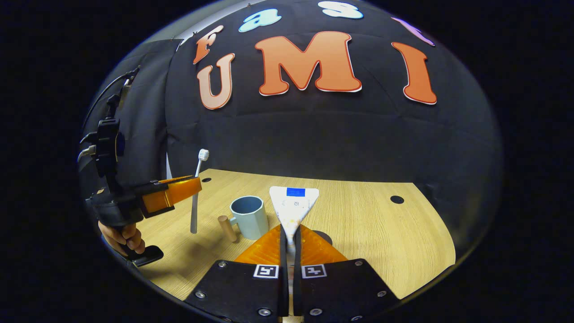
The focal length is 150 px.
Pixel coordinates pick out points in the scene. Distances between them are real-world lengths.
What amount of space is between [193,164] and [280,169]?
22.75 inches

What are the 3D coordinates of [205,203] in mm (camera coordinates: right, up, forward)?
(-294, -151, 429)

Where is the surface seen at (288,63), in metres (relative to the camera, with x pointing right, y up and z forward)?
(-0.002, 0.390, 0.369)

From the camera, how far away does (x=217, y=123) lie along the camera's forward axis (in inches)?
23.37

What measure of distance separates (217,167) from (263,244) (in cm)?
74.0

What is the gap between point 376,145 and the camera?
0.427m

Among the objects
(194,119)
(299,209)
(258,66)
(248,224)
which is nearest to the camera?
(299,209)

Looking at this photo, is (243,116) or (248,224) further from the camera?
(243,116)

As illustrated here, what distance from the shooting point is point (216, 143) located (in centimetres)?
65.5

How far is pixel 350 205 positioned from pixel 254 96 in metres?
0.543

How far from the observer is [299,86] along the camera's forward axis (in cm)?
40.6

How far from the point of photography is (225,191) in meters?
0.513

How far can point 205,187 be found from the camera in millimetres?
545

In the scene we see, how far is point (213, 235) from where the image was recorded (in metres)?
0.288

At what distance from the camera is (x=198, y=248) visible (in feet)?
0.772

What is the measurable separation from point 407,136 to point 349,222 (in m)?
0.382

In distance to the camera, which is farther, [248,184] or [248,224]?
[248,184]
